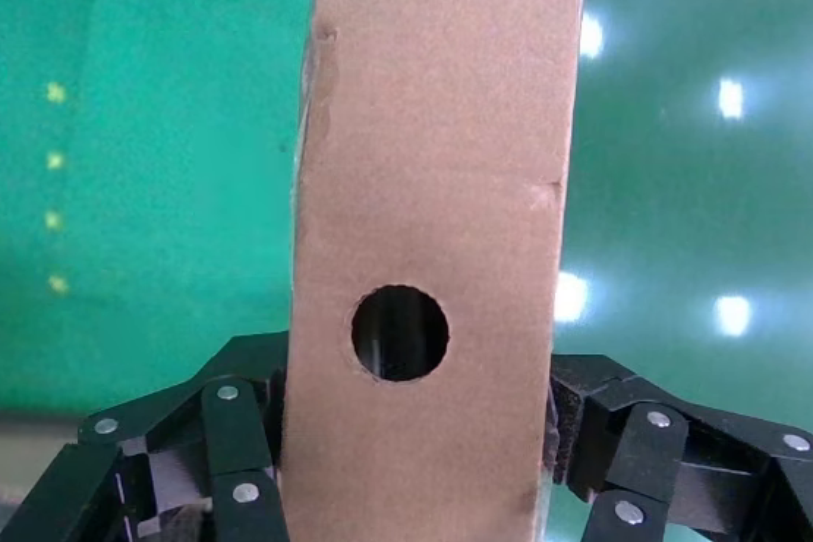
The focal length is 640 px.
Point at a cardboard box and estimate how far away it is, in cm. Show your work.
Position in the image: (444, 43)
Opposite edges: (297, 259), (554, 278)
Span in the image = sqrt((554 - 297)^2 + (278 - 259)^2) = 258 px
Actual span ≈ 4.6 cm
Depth = focal length * actual span / span in the image = 640 * 4.6 / 258 = 11.4 cm
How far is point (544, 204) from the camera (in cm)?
11.3
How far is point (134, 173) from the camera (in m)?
0.544
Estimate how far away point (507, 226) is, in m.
0.113
